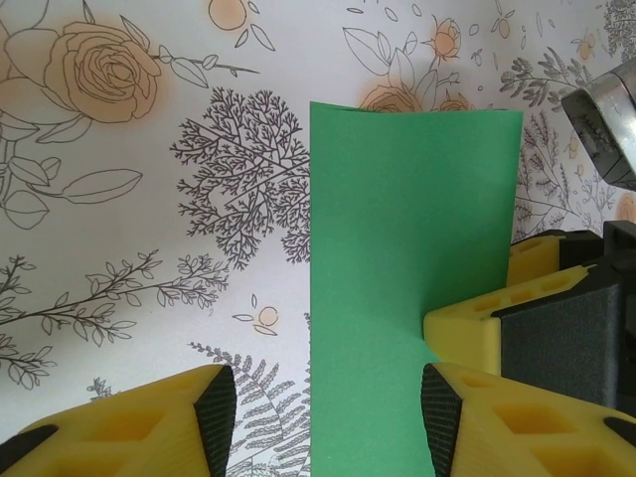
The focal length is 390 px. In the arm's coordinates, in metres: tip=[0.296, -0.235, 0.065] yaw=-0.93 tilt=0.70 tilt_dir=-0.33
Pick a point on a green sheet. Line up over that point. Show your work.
Green sheet: at (413, 189)
Going straight down, the gripper lands at: (245, 329)
Offset right in the picture ≈ 0.067 m
Offset up in the picture ≈ 0.048 m
Picture right, in the arm's axes = (cos(yaw), sin(yaw)) = (cos(-0.93), sin(-0.93)) = (0.598, -0.802)
Picture up, in the arm's axes = (-sin(yaw), cos(yaw)) = (0.802, 0.598)
Move = offset right × picture right + offset up × picture up = 0.067 × (0.598, -0.802) + 0.048 × (0.802, 0.598) = (0.079, -0.025) m
New position = tip + move = (0.296, -0.235) + (0.079, -0.025) = (0.375, -0.260) m
Length of the move = √(0.079² + (-0.025)²) = 0.083 m
Lined up before moving (within 0.02 m)? 0.083 ≥ 0.02, so no
